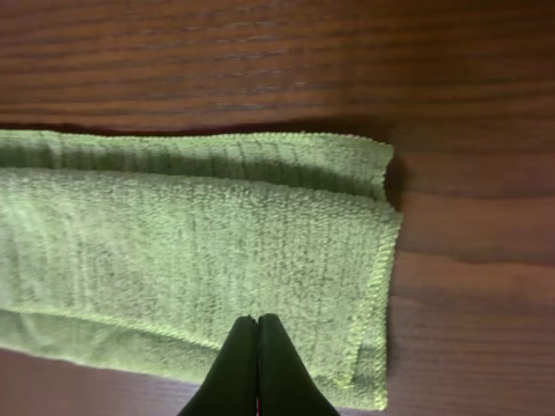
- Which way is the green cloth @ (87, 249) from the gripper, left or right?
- Left.
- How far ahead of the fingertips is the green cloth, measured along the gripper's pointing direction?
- 78 mm along the approach axis.
